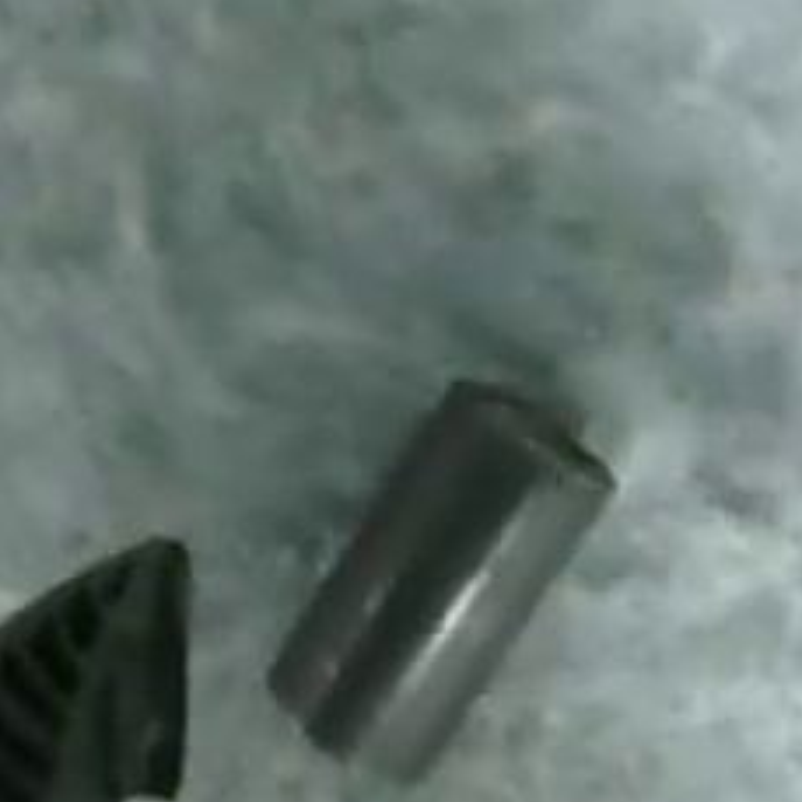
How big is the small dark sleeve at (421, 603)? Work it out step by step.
Real size ≈ 3.7 cm
Edges: (325, 752), (544, 414)
Apparent size = sqrt((544 - 325)^2 + (752 - 414)^2) = 403 px
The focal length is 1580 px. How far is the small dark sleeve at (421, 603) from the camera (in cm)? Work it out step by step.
Distance = focal length * real size / apparent size = 1580 * 3.7 / 403 = 14.5 cm
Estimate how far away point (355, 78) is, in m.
0.160
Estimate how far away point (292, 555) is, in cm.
16.2
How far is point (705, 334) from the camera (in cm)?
15.2
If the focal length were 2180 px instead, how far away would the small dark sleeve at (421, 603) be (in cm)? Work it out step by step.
Distance = focal length * real size / apparent size = 2180 * 3.7 / 403 = 20.0 cm
